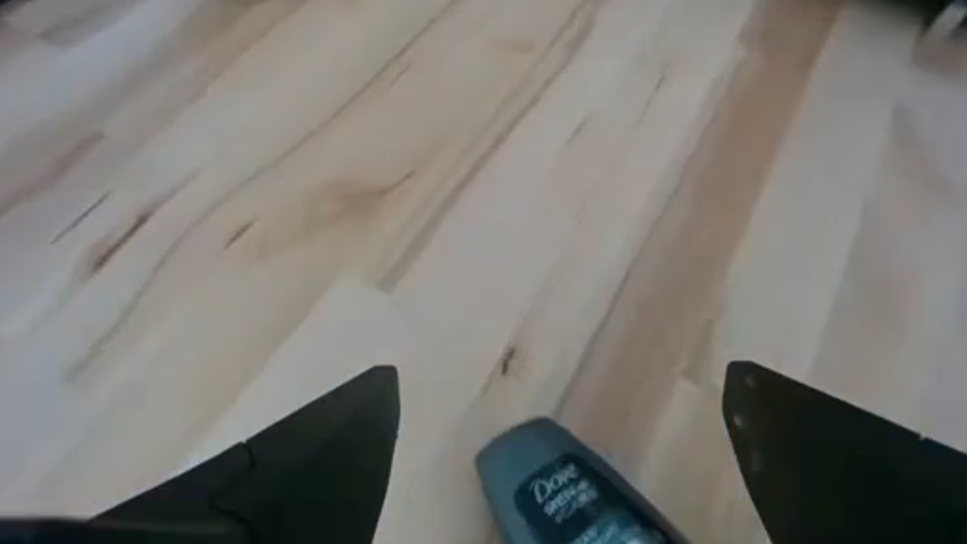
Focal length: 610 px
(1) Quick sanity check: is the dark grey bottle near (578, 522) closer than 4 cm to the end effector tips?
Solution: no
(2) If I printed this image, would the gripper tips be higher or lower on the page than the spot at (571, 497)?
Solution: higher
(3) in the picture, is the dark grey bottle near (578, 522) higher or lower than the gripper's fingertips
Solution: lower
